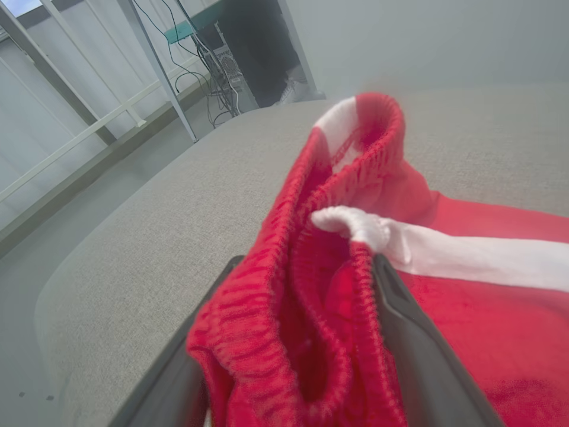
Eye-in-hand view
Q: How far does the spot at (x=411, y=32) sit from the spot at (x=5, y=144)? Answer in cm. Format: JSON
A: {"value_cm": 173.4}
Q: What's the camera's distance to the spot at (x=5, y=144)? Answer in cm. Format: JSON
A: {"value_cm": 136.1}
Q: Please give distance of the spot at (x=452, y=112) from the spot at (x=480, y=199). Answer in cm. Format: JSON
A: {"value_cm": 15.2}
